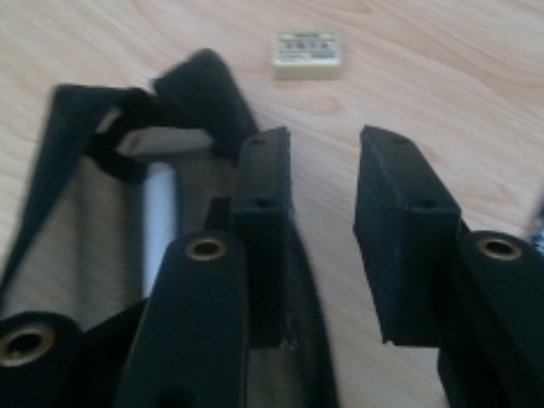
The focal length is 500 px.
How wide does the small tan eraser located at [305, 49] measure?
2.3 centimetres
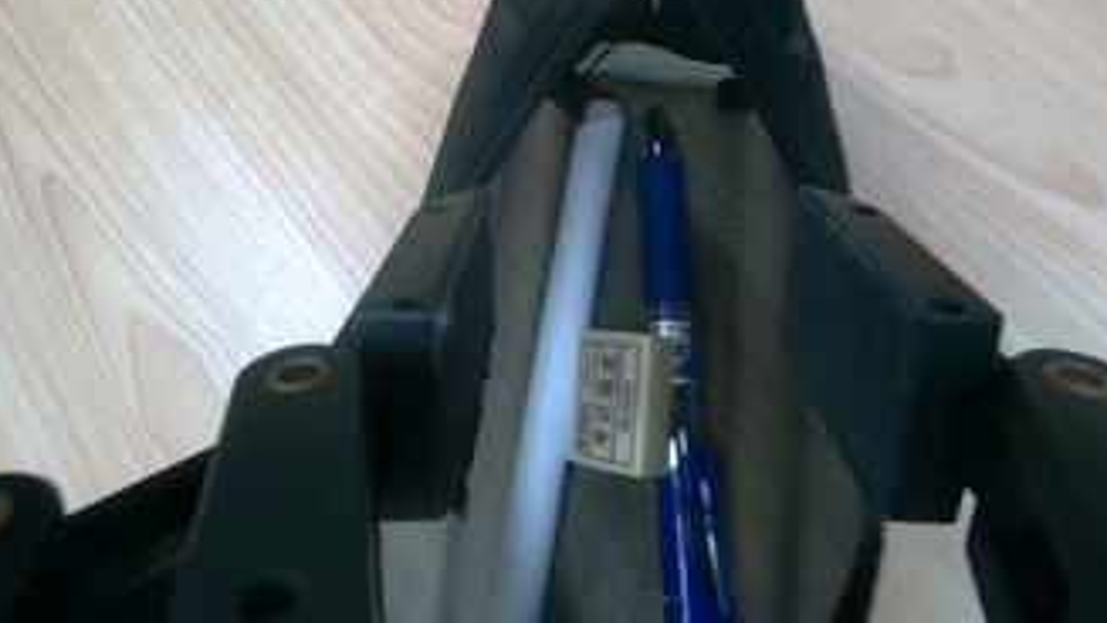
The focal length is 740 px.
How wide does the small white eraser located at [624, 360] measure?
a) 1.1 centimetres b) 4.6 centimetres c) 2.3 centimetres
c
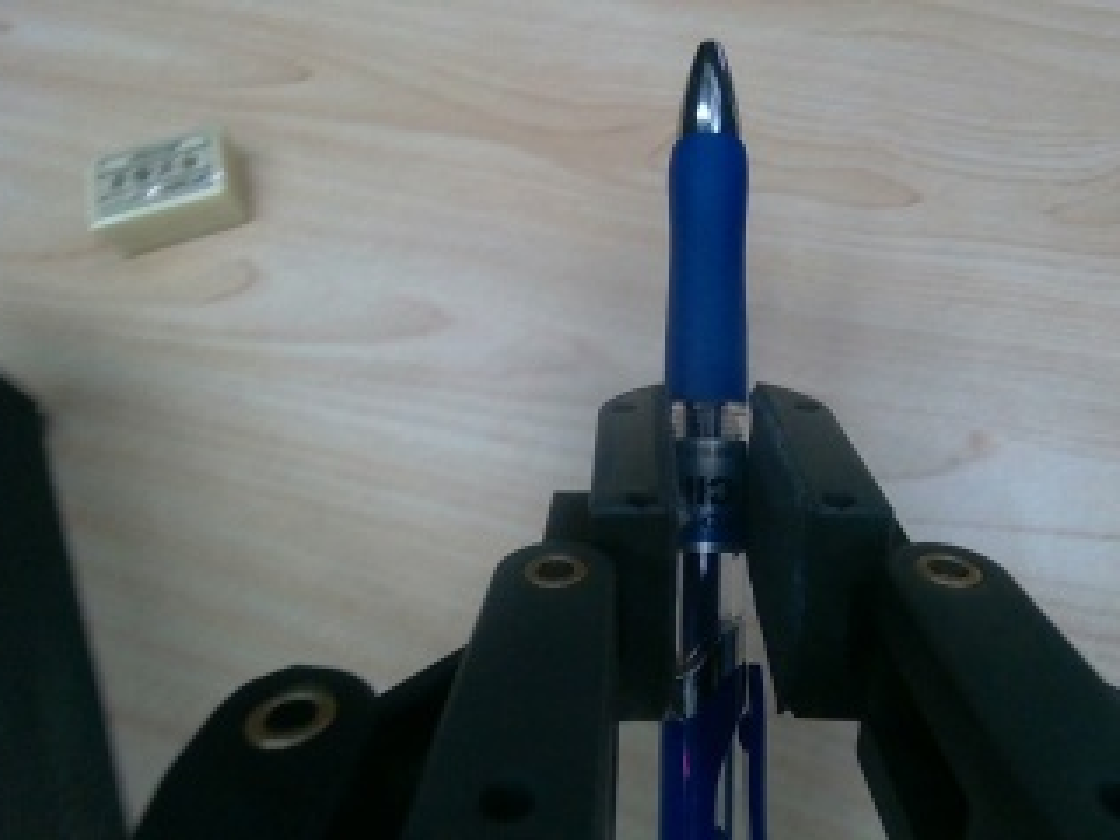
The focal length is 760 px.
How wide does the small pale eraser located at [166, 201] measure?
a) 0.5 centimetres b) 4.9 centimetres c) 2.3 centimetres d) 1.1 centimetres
c
